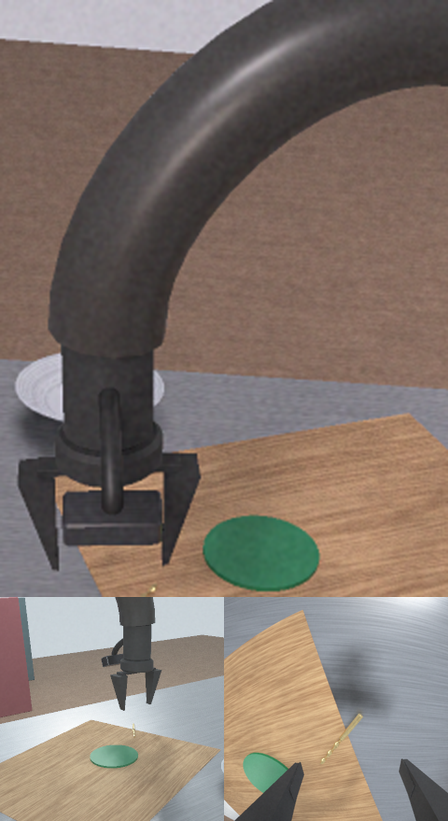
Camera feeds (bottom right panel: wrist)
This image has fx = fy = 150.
[INFO] forward gap from the jaw tips along the approach axis to the drill bit: 5.0 centimetres.
[INFO] forward gap from the jaw tips along the approach axis to the coaster: 5.7 centimetres.
[INFO] Gripper-view vertical move to the coaster: Down.
[INFO] the coaster left or right of hand: Left.
[INFO] the drill bit horizontal offset from tool tip: 0.7 centimetres to the left.
